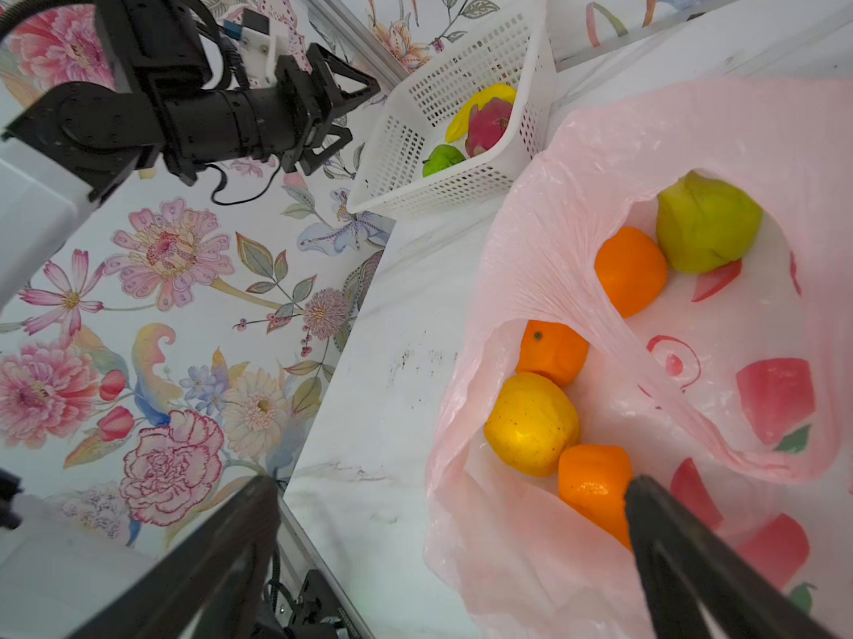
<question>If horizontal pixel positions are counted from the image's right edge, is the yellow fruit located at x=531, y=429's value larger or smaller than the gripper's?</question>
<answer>smaller</answer>
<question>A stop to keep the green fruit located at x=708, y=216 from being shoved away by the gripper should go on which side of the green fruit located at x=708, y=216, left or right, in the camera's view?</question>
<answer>right</answer>
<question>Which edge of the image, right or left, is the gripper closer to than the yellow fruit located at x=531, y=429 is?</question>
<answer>left</answer>
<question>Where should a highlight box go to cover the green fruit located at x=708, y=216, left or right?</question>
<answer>right</answer>
